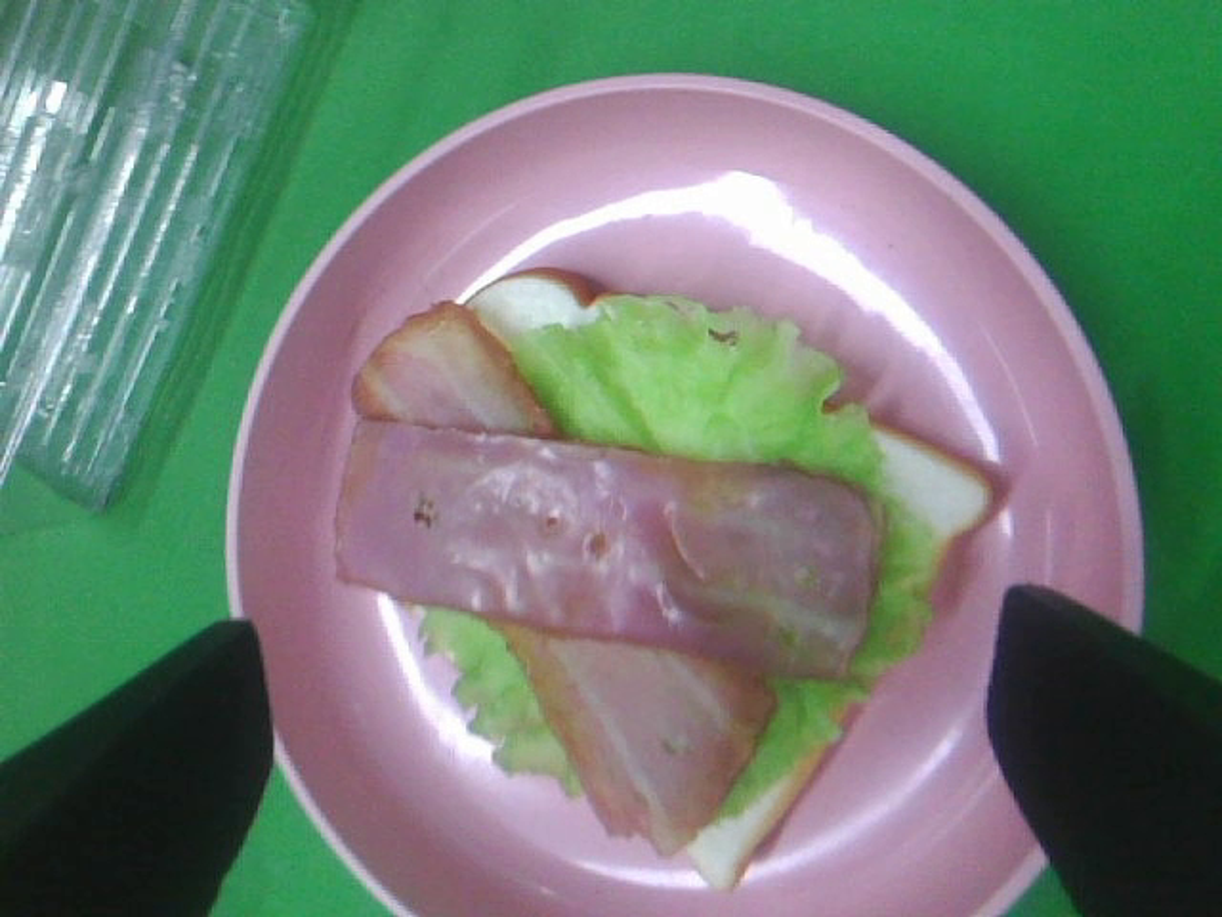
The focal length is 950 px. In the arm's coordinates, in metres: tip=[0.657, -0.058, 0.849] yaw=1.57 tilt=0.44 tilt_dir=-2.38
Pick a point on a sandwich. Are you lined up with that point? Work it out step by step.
Sandwich: pixel (631, 575)
Going straight down, the gripper lands at: (726, 557)
Offset right in the picture ~ -0.020 m
Offset up in the picture ~ -0.004 m
Picture right, in the arm's axes = (cos(yaw), sin(yaw)) = (cos(1.57), sin(1.57)) = (0.001, 1.000)
Picture up, in the arm's axes = (-sin(yaw), cos(yaw)) = (-1.000, 0.001)
Move = offset right * picture right + offset up * picture up = -0.020 * (0.001, 1.000) + (-0.004) * (-1.000, 0.001) = (0.004, -0.020) m
Target = tip + move = (0.657, -0.058) + (0.004, -0.020) = (0.661, -0.078) m
Distance to move = sqrt(0.004**2 + (-0.020)**2) = 0.02040 m
Lined up (within 0.02 m)? 0.02040 >= 0.02, so no
